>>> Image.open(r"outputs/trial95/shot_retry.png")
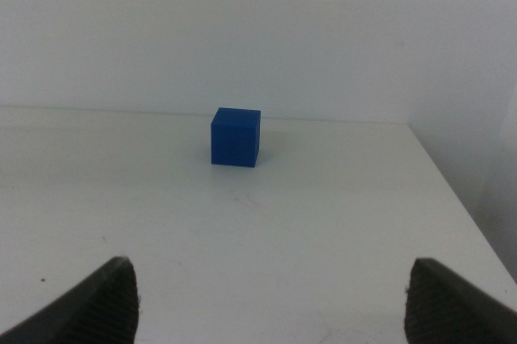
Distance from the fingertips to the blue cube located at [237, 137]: 37.7 cm.
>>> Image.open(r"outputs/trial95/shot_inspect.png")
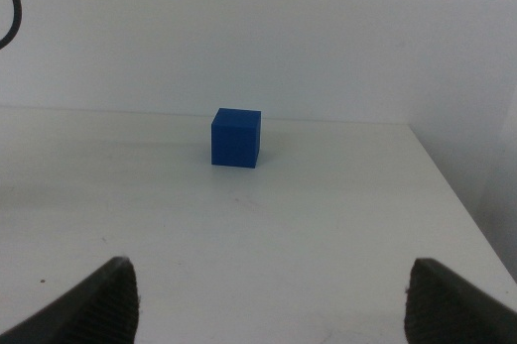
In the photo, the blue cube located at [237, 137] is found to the left of the gripper.
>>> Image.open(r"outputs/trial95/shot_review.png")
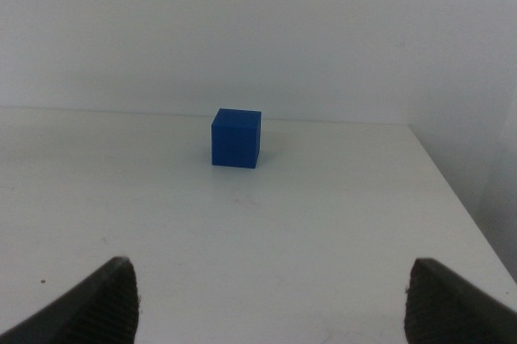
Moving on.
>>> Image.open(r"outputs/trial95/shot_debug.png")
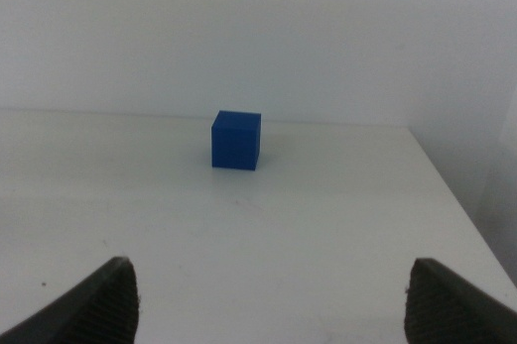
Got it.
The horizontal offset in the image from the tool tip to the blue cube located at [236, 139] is 2.5 cm left.
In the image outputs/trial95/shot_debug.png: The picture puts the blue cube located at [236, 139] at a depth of 48.8 cm.
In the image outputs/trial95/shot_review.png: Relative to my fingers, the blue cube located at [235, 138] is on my left.
